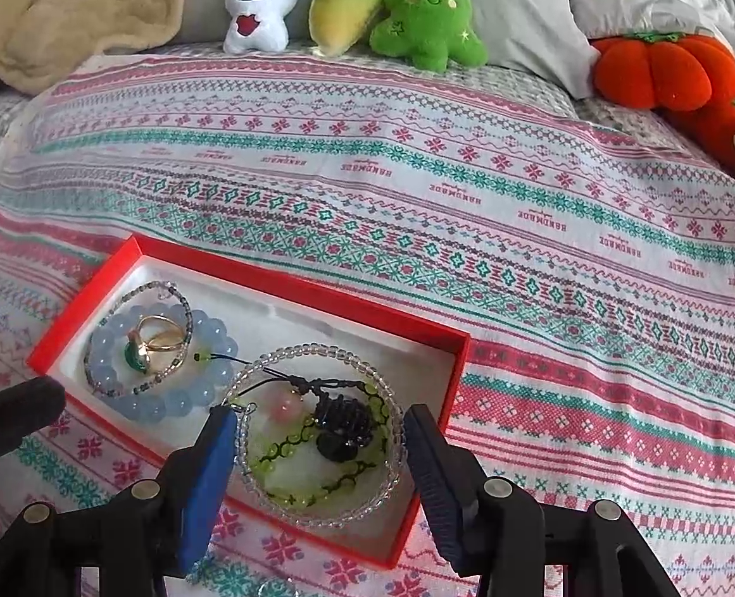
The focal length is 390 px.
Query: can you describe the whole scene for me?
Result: an open red box with a white inside sits on a patterned cloth, holding beaded bracelets, a gold-coloured ring with a green stone and a black hair clip. dark gripper fingers reach in from the bottom of the view. plush toys and pillows are lined up at the back.
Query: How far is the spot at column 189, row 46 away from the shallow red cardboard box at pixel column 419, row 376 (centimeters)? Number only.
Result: 72.3
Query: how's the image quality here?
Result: it's a bit soft and grainy, but bright enough to make out the main things.
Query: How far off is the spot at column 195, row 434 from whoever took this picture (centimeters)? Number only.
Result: 13.5
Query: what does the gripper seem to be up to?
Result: it looks like it's reaching towards the jewellery in the box, maybe to pick a piece up or having just put one down.
